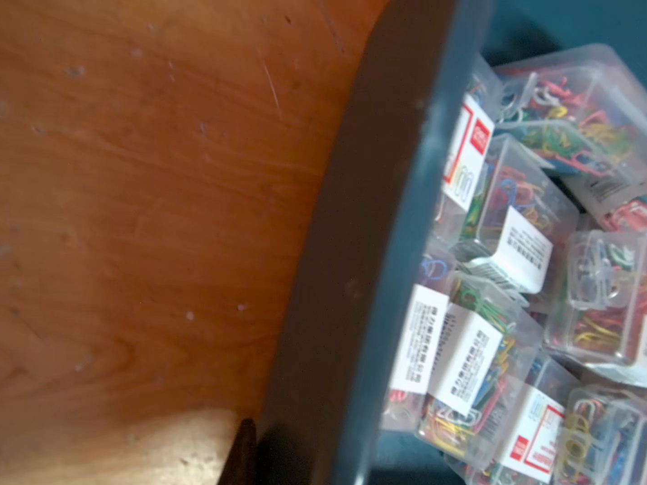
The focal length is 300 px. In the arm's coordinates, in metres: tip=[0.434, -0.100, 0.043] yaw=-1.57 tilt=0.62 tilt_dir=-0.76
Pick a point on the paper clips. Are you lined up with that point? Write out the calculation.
Paper clips: at (491, 303)
Where the gripper would land, going straight down: (262, 401)
Error right in the image ≈ 0.093 m
Error up in the image ≈ 0.033 m
Image right, in the arm's axes = (cos(yaw), sin(yaw)) = (cos(-1.57), sin(-1.57)) = (0.001, -1.000)
Image up, in the arm's axes = (-sin(yaw), cos(yaw)) = (1.000, 0.001)
Move = error right × image right + error up × image up = 0.093 × (0.001, -1.000) + 0.033 × (1.000, 0.001) = (0.033, -0.093) m
New position = tip + move = (0.434, -0.100) + (0.033, -0.093) = (0.467, -0.193) m
Distance to move = √(0.033² + (-0.093)²) = 0.099 m
Lined up (within 0.02 m)? 0.099 ≥ 0.02, so no
